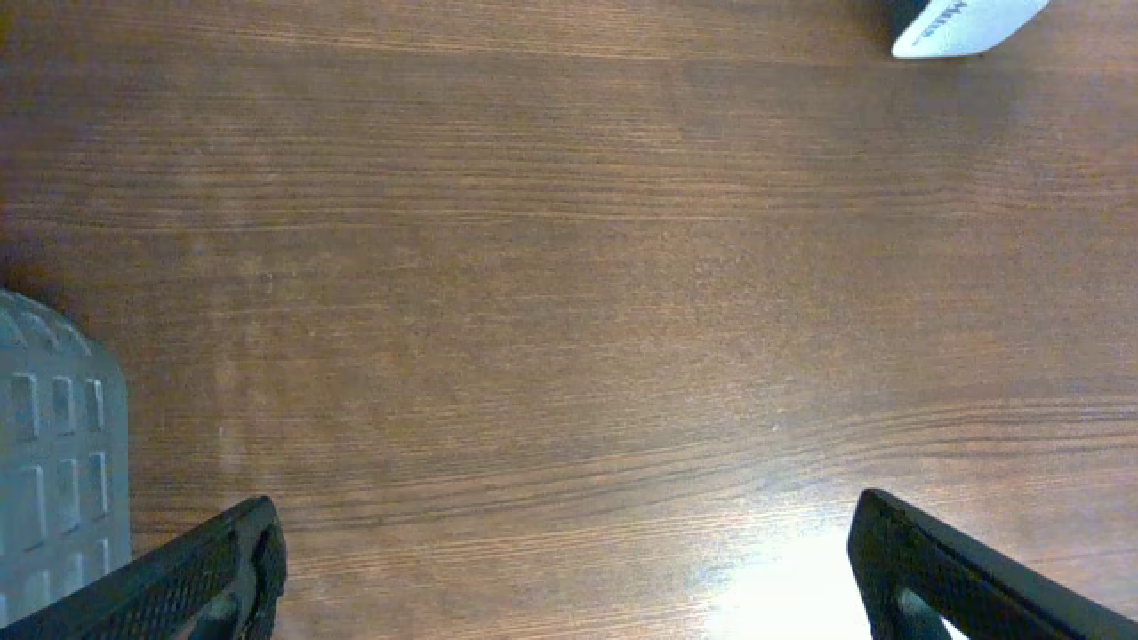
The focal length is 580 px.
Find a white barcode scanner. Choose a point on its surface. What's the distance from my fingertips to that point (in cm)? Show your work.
Where the fingertips would meet: pixel (565, 525), depth ≈ 9.5 cm
White barcode scanner: pixel (943, 27), depth ≈ 37.0 cm
Forward = object depth − fingertip depth = 37.0 − 9.5 = 27.5 cm
Right of the fingertips ≈ 24.2 cm
Down from the fingertips ≈ -22.5 cm
Straight-line distance = √(forward² + right² + down²) = √(27.5² + 24.2² + (-22.5)²) = 43.0 cm
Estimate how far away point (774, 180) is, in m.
0.377
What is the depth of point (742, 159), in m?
0.374
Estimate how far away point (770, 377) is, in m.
0.361
